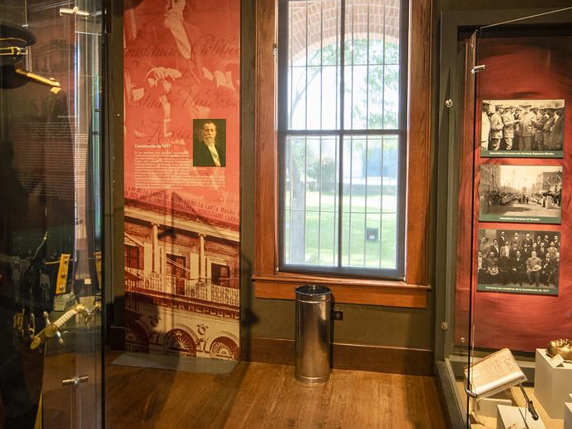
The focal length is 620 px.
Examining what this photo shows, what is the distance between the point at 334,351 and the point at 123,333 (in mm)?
1608

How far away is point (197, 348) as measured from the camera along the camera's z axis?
4.50m

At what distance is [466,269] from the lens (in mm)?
3278

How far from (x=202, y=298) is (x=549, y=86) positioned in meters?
2.76

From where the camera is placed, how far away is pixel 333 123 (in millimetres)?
4338

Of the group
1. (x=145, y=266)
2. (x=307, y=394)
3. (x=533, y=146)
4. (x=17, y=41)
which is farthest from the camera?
(x=145, y=266)

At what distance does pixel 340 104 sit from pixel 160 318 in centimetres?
203

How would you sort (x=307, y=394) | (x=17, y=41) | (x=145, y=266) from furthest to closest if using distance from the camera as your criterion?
(x=145, y=266), (x=307, y=394), (x=17, y=41)

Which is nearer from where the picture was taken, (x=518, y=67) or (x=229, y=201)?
(x=518, y=67)

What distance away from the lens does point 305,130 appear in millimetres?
4380

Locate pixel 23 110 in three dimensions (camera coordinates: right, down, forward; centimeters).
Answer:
(-75, -29, 175)

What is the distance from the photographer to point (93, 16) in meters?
1.88

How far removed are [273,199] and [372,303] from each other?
1006mm

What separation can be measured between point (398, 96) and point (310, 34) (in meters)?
0.75

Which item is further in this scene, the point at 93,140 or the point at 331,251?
the point at 331,251

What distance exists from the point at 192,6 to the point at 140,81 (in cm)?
65

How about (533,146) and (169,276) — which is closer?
(533,146)

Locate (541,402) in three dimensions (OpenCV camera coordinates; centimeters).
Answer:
(115, 85, 280)

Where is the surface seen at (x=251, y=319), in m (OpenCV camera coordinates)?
(-0.25, 0.77, 4.48)

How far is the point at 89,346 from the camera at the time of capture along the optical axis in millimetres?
1934

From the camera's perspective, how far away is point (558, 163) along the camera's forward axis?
263 centimetres

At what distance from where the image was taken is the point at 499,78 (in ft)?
9.62

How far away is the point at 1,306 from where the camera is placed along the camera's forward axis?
171cm
